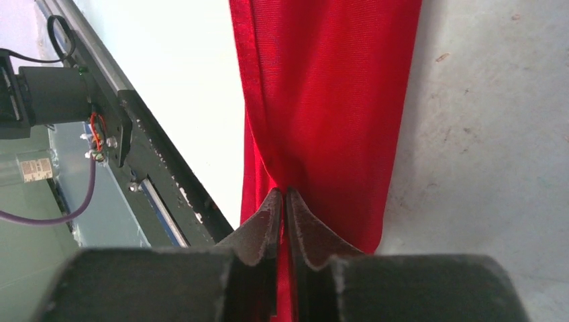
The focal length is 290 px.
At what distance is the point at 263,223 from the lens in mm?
96

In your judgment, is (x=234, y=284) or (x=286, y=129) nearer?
(x=234, y=284)

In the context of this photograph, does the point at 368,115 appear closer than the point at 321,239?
No

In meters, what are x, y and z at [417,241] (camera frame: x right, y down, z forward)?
(0.052, 0.032, 0.115)

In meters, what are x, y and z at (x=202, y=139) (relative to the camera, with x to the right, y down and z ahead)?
(-0.062, -0.016, 0.211)

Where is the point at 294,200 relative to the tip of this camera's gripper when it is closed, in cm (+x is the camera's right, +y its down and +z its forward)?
(0.5, 0.0, -2.6)

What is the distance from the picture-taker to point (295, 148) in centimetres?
13.6

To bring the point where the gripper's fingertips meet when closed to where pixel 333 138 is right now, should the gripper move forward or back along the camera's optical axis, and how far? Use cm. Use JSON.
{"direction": "back", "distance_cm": 2.6}

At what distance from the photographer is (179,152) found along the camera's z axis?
0.26 meters

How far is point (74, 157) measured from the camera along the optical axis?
54.4cm

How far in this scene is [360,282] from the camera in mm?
31

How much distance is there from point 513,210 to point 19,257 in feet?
5.25

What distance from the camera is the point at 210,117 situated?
199 millimetres

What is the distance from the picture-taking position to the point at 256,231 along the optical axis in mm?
89

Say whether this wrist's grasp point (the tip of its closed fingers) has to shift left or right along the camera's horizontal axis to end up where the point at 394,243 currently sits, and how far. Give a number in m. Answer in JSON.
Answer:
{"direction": "right", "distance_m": 0.047}

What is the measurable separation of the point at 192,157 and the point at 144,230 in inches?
6.10

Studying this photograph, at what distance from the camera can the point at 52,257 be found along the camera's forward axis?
4.009 feet

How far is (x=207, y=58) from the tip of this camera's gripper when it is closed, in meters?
0.10

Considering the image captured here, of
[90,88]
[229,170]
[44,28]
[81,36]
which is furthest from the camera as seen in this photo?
[44,28]

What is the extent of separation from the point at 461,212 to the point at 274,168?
0.261 feet

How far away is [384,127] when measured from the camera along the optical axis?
111 millimetres

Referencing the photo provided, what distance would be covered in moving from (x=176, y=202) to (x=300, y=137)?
17.2 cm

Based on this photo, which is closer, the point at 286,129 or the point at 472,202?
the point at 472,202

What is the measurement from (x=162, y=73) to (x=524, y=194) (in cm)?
24.1

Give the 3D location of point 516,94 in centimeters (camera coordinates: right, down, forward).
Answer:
(6.8, -2.0, 8.5)

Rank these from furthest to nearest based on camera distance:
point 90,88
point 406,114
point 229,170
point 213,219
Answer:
1. point 90,88
2. point 213,219
3. point 229,170
4. point 406,114

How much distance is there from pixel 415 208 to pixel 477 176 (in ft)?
0.08
